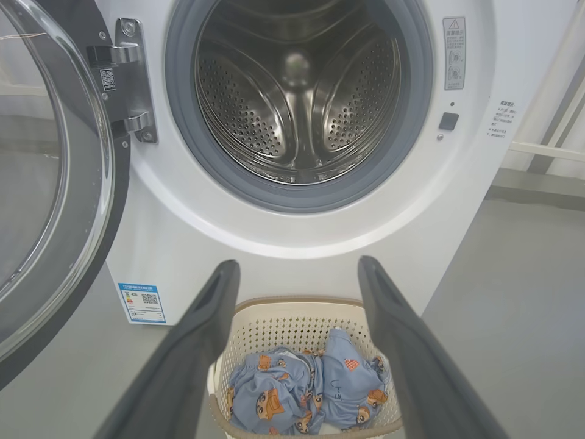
How far does the point at (470, 64) lie from the point of view of this shot, in millimetres?
=> Approx. 352 mm.
Find the depth of the point at (510, 228). Give it in millimetres.
=> Approx. 1088 mm.
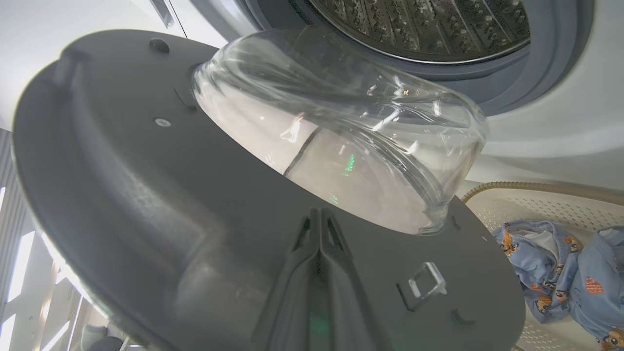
How far does the point at (510, 173) lie from the point of view of this shot, in millimetres?
=> Approx. 366 mm.
Find the depth of the point at (577, 197). Give it in millimetres.
=> Approx. 307 mm.
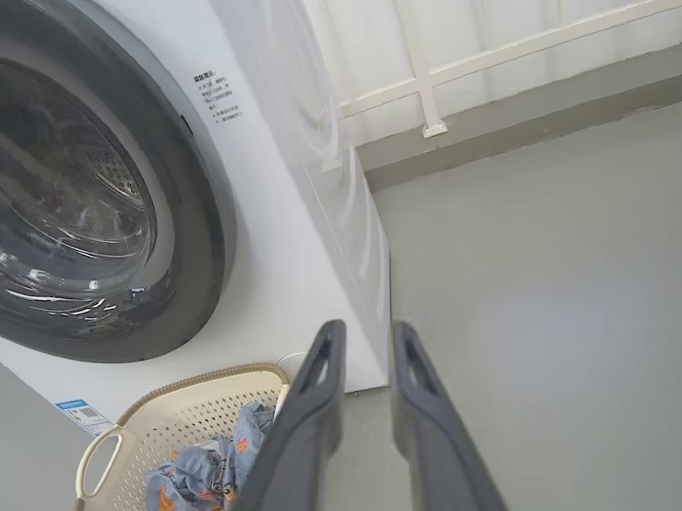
How far does the point at (662, 40) lie from the point of view of this shot, in millimetres?
=> Approx. 1092 mm.
Find the depth of the point at (215, 437). Give it in millimetres.
=> Approx. 631 mm.
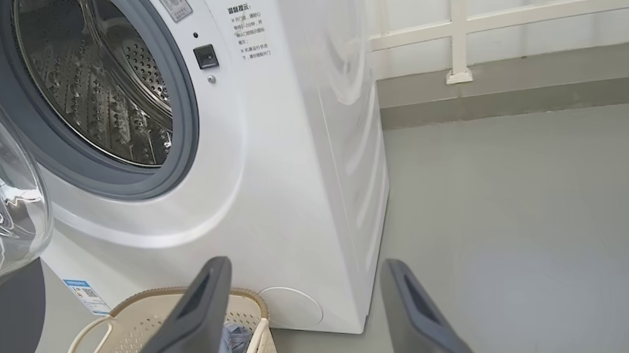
How far does the point at (523, 19) lie from the point of view of this shot, in millimetres?
=> Approx. 1027 mm.
Find the depth of the point at (420, 53). Give it in millimetres.
=> Approx. 1176 mm.
